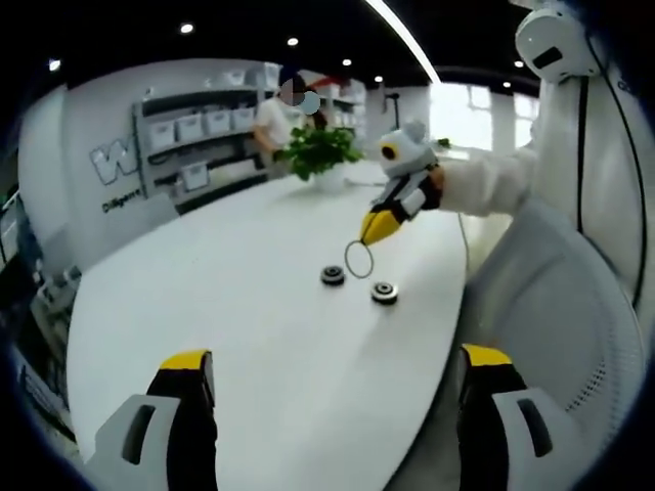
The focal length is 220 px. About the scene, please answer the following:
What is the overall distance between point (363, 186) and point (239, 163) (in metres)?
2.060

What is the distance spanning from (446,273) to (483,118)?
5350 mm

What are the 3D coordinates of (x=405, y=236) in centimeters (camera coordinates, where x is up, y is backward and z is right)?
(3.6, -51.9, 18.2)

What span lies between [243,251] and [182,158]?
246.0 cm

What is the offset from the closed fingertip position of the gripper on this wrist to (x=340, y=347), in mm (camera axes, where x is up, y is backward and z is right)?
(-67, -149, 7)

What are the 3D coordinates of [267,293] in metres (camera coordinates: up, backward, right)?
(-0.074, -0.371, -0.116)

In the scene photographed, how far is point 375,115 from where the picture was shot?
4.576 metres

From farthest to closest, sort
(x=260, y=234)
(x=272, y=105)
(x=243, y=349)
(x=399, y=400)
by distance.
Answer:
(x=272, y=105)
(x=260, y=234)
(x=243, y=349)
(x=399, y=400)

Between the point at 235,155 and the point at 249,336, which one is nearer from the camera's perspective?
the point at 249,336

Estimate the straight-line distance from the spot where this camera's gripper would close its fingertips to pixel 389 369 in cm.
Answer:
15.3

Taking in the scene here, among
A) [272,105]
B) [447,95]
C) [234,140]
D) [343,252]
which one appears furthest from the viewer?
[447,95]

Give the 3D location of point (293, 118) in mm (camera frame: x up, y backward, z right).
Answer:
(1071, -1493, -316)

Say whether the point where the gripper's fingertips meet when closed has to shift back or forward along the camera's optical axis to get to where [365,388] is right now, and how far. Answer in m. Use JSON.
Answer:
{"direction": "forward", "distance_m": 0.094}

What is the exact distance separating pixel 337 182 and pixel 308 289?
0.668 meters

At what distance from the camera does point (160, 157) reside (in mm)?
1733

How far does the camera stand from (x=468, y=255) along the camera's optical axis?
1.386 ft

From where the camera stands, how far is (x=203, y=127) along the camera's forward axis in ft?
5.588

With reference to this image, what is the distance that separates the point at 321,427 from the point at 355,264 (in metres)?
0.309

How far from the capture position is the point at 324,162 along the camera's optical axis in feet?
2.750

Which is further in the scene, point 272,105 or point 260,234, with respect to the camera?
point 272,105

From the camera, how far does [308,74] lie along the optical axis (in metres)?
3.087

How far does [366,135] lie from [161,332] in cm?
571.1

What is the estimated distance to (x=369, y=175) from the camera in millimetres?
1245

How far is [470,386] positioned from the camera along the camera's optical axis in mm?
64

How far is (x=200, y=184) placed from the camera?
2.016 metres

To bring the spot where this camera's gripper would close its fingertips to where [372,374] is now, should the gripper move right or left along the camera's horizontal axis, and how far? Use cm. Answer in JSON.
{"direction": "right", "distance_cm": 4.3}

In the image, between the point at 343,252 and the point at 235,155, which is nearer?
the point at 343,252
